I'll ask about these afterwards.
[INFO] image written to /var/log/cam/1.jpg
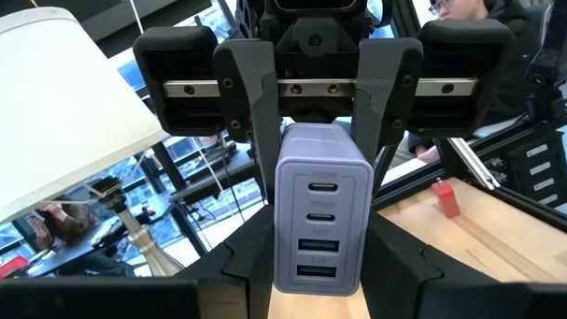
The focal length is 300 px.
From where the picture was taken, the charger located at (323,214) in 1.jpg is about 8.7 centimeters away.
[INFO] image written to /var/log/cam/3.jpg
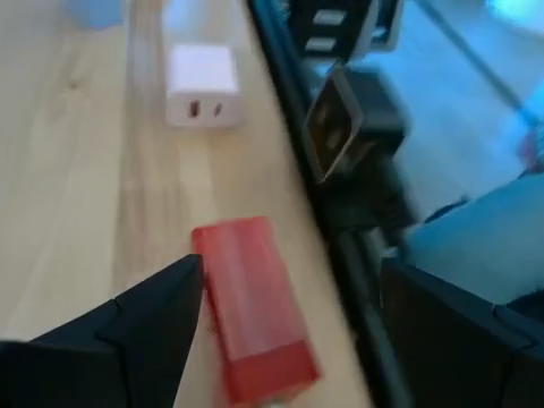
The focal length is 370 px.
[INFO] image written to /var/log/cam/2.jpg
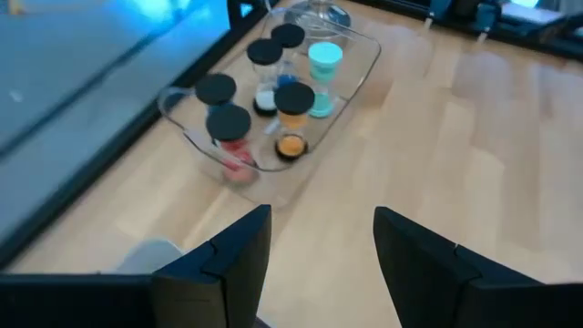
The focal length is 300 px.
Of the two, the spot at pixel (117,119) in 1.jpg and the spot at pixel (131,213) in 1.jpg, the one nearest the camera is the spot at pixel (117,119) in 1.jpg.
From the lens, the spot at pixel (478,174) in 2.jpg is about 40.2 centimeters away.
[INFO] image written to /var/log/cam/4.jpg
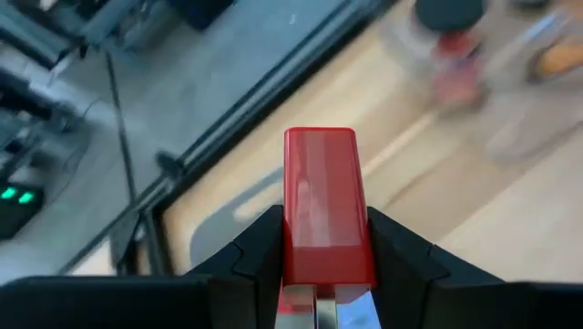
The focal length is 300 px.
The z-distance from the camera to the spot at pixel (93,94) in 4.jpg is 312.9 centimeters.
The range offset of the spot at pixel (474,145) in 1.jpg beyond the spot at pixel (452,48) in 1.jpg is 55.8 centimeters.
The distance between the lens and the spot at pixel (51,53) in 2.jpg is 180.3 centimeters.
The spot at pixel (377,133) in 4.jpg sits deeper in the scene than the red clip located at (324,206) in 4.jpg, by 20.3 centimeters.
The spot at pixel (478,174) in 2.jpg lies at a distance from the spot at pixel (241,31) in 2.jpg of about 46.5 centimeters.
